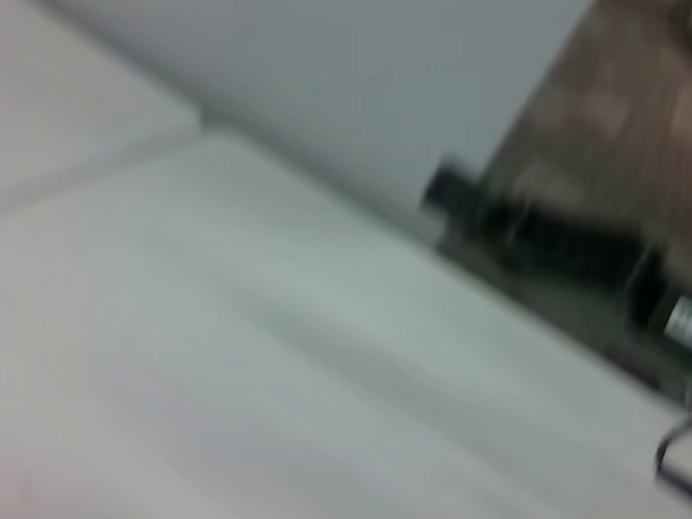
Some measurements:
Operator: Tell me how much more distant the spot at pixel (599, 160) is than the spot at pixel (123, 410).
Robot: 312.2 centimeters
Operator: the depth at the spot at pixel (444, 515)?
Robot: 46.6 centimeters
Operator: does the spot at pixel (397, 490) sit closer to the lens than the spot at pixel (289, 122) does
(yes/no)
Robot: yes
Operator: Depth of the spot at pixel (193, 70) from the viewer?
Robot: 74.6 centimeters
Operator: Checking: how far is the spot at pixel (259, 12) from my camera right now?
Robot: 70.9 centimeters
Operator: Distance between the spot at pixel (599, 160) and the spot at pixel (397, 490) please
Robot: 325.9 centimeters
